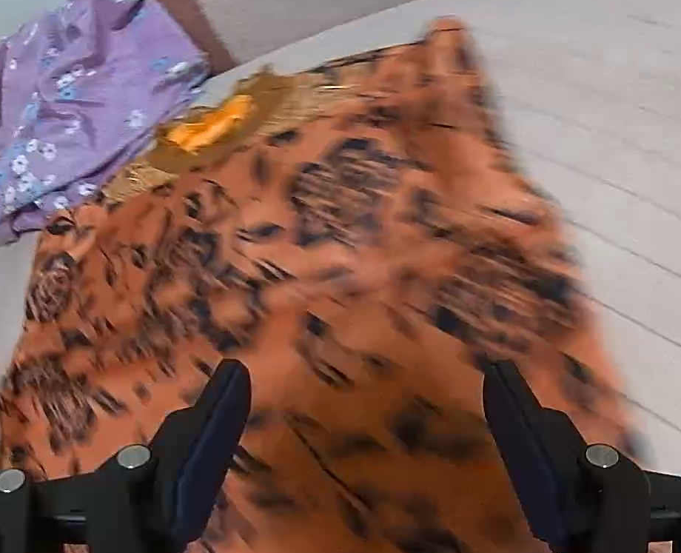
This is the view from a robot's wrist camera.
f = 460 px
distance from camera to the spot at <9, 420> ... 0.30m
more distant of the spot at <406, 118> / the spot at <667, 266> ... The spot at <406, 118>
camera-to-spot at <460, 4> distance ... 0.37m
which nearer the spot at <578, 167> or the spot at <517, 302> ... The spot at <517, 302>
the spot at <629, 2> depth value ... 0.27m
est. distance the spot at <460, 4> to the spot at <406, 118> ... 0.20m
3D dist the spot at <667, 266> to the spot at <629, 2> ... 0.25m
